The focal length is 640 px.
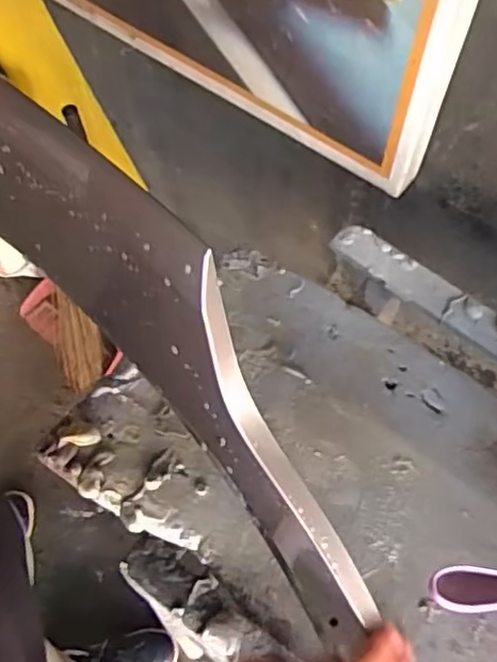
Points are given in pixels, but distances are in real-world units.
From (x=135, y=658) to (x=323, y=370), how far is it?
91.8 cm

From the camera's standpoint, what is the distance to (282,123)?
0.87 m

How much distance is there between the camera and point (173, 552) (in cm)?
58.6

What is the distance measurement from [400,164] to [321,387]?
31.7cm

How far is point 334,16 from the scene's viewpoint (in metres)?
0.69

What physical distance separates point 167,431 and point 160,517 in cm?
8.1

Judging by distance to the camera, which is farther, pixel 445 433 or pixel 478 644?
pixel 445 433

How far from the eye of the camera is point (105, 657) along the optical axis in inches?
48.80

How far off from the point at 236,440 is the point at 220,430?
14 mm

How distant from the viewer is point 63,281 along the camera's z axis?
489 mm

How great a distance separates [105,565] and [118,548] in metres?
0.04

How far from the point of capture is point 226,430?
398 mm

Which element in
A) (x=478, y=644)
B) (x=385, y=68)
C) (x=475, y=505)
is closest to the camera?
(x=478, y=644)

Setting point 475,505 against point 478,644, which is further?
point 475,505

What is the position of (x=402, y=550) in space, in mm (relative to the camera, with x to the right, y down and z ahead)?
(139, 198, 564)

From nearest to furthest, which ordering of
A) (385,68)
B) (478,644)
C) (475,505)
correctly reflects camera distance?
(478,644), (475,505), (385,68)

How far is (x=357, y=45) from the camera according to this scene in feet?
2.27

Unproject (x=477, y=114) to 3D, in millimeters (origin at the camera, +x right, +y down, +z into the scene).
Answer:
(259, -244, 712)

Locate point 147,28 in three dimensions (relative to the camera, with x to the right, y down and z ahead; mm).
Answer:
(-142, -432, 923)

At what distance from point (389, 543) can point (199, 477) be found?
0.18m

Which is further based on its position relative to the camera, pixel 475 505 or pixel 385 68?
pixel 385 68

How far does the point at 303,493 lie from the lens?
392 millimetres

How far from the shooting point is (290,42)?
0.76 meters
